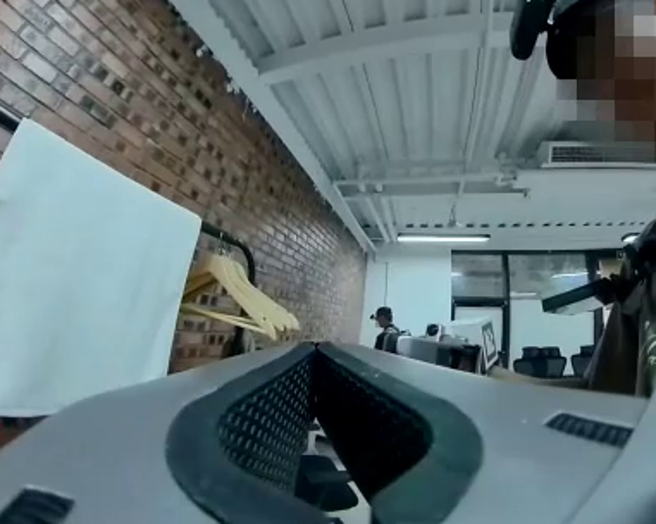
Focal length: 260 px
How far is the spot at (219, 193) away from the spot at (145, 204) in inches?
30.7 inches

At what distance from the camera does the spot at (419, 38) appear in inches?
40.5 inches

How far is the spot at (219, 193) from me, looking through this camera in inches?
45.4 inches

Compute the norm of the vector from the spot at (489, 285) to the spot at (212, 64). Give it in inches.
181.0 inches

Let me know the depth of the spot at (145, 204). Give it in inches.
16.7 inches

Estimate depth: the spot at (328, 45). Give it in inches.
47.9 inches

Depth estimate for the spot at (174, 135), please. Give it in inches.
33.8 inches

